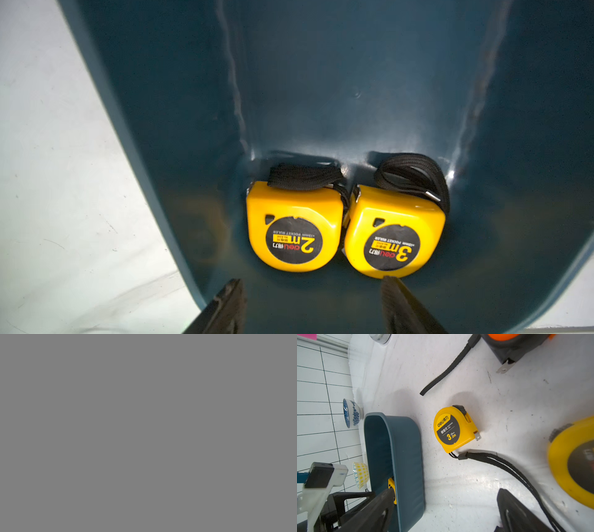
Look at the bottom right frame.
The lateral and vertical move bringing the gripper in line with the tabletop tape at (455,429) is 1.1 cm to the right and 2.5 cm up.
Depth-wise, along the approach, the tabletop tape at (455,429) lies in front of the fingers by 6.6 cm.
